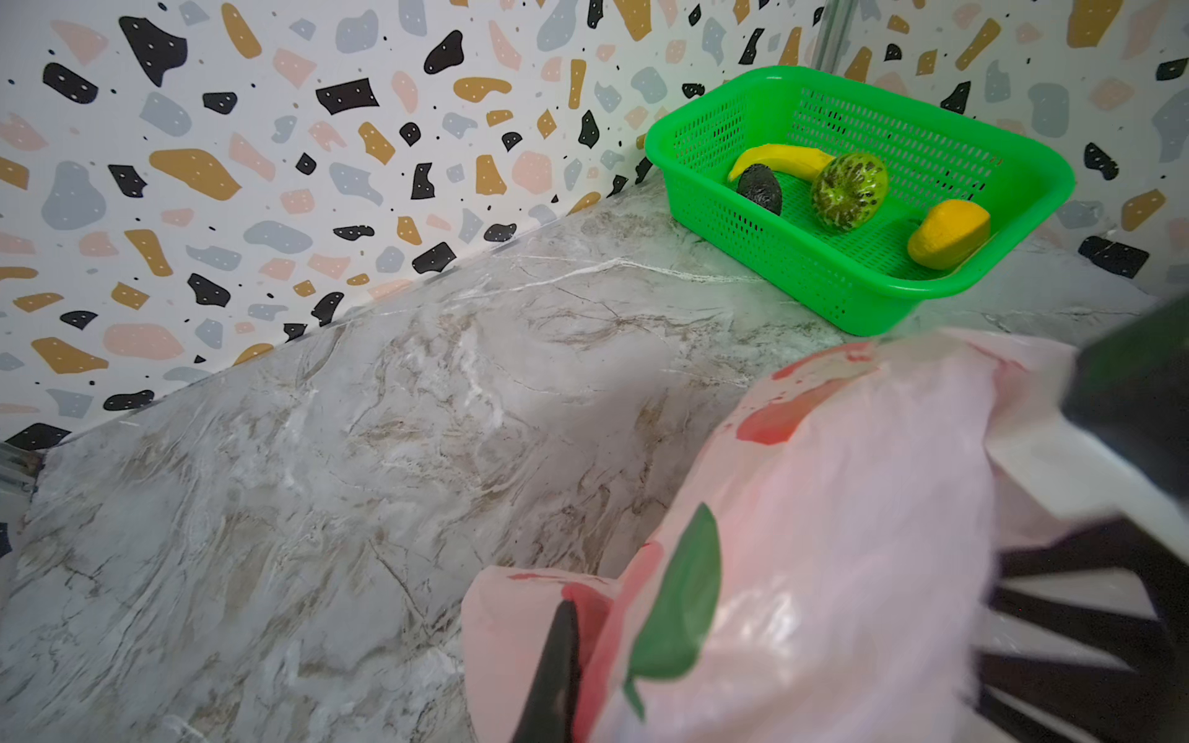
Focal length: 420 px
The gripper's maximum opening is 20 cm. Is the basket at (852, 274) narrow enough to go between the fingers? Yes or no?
No.
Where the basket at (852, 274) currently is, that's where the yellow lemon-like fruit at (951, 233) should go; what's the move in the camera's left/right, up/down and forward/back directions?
14 cm left, 6 cm down, 7 cm back.
